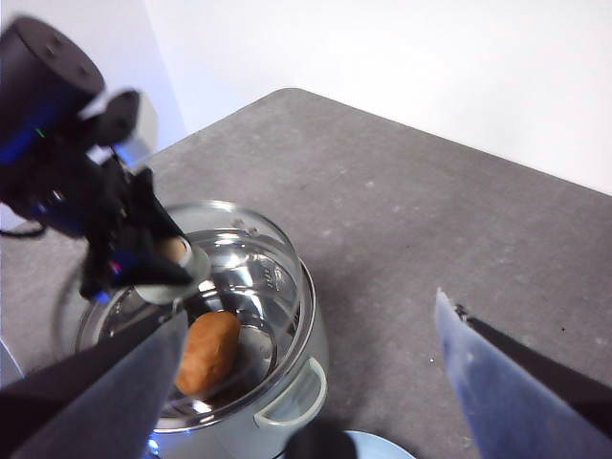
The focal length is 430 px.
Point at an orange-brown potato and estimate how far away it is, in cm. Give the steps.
Pixel: (211, 344)
Edges: (198, 395), (219, 312)
Size in the image = √((219 - 198)² + (395 - 312)²) = 86 px
Real size ≈ 8.5 cm
Distance = focal length × real size / size in the image = 430 × 8.5 / 86 = 42.5 cm
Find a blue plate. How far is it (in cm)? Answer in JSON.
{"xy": [370, 444], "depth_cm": 43.2}
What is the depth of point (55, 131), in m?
0.282
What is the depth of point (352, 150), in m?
0.855
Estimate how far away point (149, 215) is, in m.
0.375
